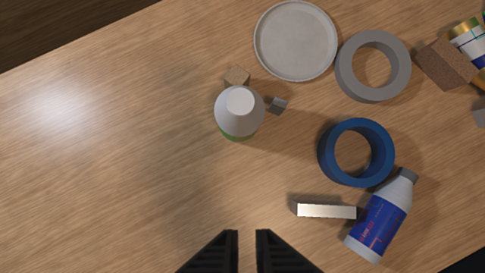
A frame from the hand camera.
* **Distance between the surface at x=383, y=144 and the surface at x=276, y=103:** 0.17m
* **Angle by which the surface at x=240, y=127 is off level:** 61 deg
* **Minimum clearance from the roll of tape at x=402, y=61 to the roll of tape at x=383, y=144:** 0.04m
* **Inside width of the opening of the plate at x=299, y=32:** 0.13m
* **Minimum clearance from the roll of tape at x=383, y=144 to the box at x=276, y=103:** 0.07m
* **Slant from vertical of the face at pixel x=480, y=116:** 0 deg
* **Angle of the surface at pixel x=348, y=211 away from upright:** 90 deg
